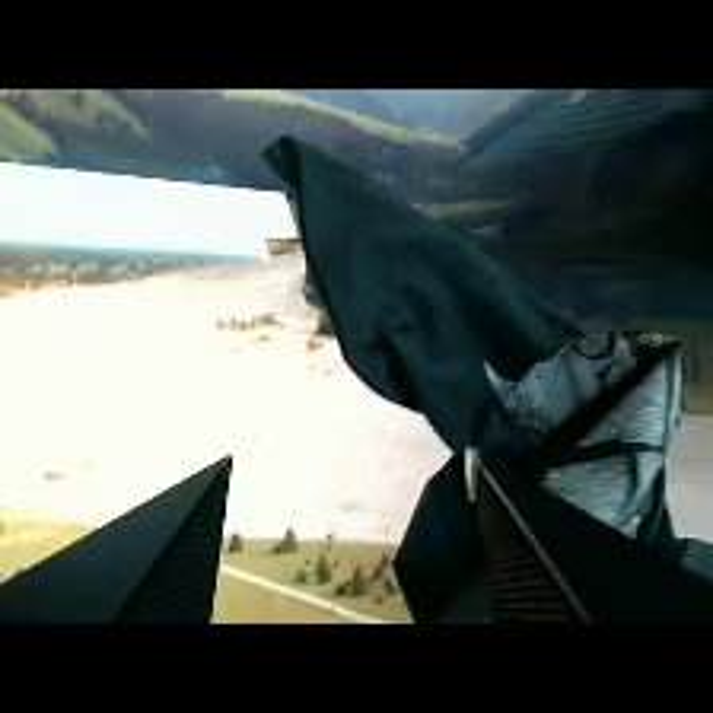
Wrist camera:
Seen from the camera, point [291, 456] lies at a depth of 46.4cm.
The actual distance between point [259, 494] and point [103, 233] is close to 17.3cm.
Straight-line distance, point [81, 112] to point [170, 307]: 11.8cm.
